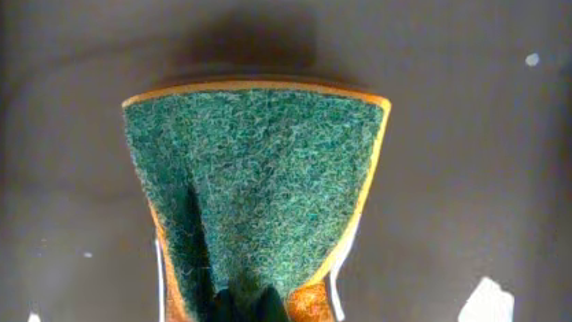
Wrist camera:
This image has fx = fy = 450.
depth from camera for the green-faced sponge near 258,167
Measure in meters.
I'd estimate 0.099 meters.
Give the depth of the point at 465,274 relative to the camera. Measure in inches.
Roughly 5.2 inches.
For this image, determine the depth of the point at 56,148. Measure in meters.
About 0.116 meters from the camera.
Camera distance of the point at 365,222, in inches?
The point at 365,222 sits about 5.0 inches away.
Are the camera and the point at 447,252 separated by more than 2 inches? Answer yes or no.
Yes
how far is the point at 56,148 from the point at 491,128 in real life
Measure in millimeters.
About 116 millimeters.
